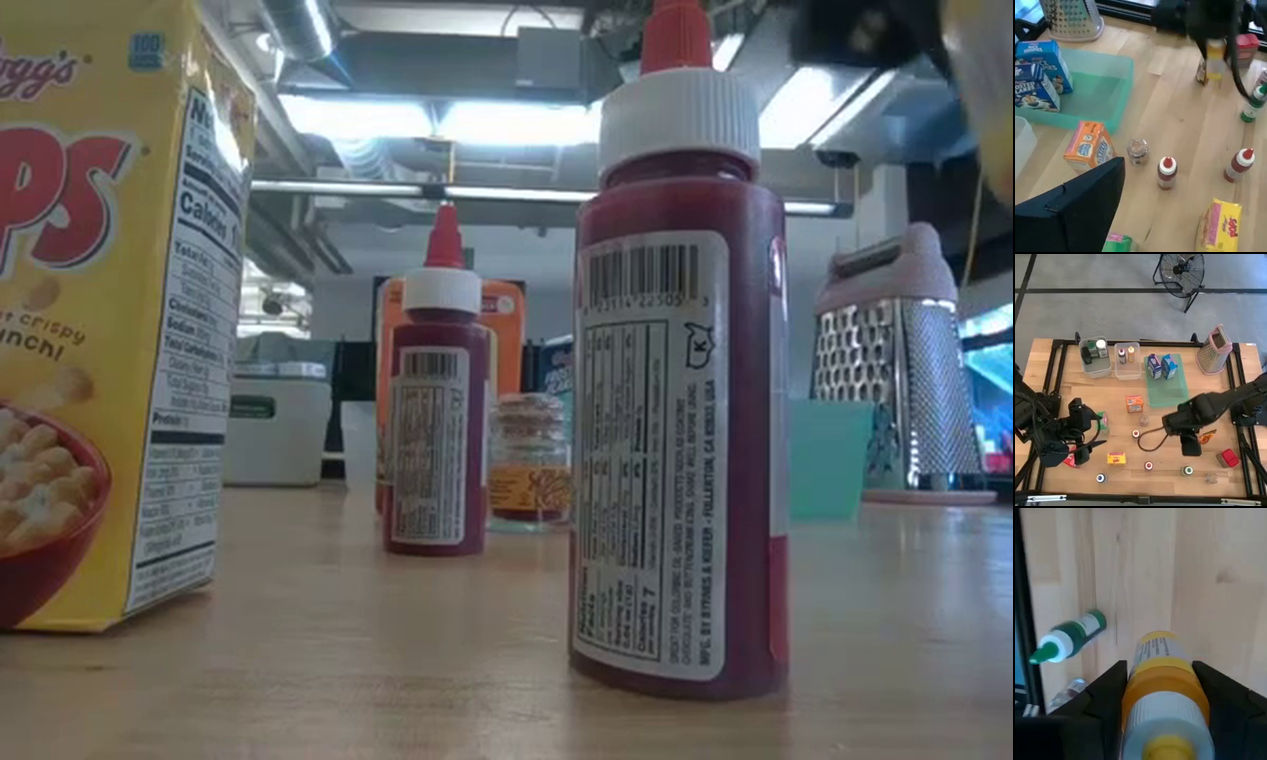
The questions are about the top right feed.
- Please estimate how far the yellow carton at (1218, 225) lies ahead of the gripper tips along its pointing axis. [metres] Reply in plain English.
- The gripper's remaining advance to be level with the yellow carton at (1218, 225) is 0.139 m.
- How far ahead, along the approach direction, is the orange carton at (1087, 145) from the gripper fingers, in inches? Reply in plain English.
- For the fingertips to be even with the orange carton at (1087, 145), the arm must advance 8.6 in.
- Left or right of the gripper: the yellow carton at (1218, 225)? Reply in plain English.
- Relative to the gripper, the yellow carton at (1218, 225) is on the right.
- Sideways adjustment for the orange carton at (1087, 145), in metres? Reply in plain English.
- To be in line with the orange carton at (1087, 145), the fingertips should slide 0.146 m left.
